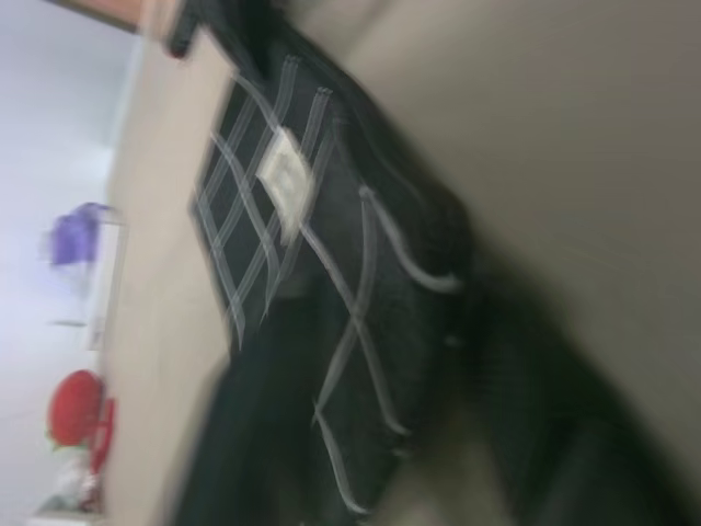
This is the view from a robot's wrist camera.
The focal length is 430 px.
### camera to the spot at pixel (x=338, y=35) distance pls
approx. 171 mm

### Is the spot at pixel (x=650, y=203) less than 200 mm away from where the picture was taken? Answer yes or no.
yes

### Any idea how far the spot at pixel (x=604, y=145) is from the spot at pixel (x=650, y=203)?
approx. 15 mm

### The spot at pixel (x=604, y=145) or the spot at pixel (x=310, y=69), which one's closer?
the spot at pixel (x=604, y=145)

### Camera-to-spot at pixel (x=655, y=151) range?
approx. 75 mm

